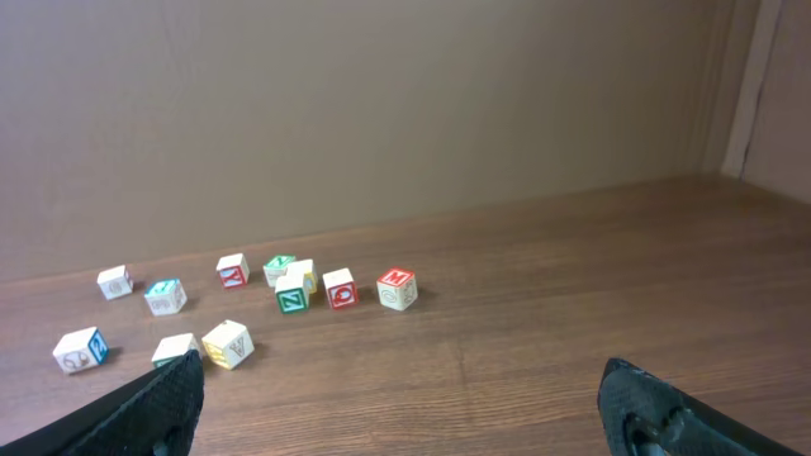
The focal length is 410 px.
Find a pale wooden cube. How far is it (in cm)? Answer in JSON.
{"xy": [80, 352], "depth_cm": 40.0}
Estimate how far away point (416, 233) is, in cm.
58.1
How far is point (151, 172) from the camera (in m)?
0.58
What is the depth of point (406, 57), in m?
0.54
